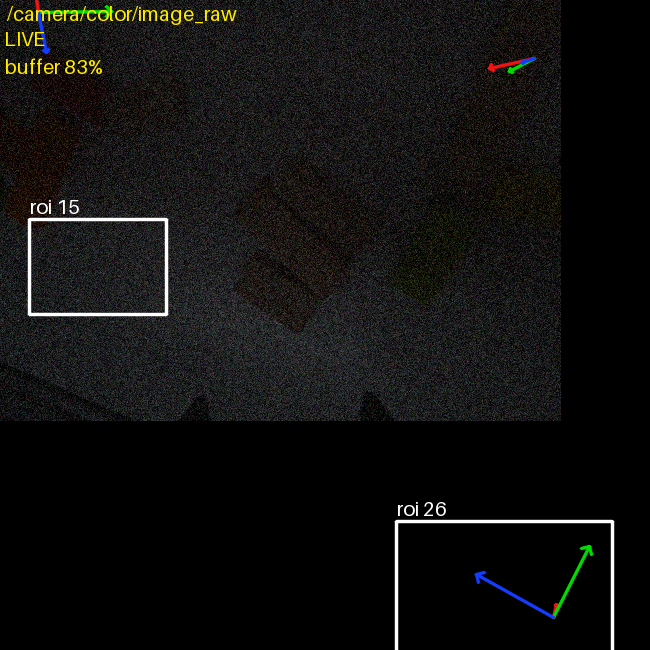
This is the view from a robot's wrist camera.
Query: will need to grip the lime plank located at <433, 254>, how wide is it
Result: 1.3 in
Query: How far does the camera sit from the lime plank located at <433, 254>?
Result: 7.6 in
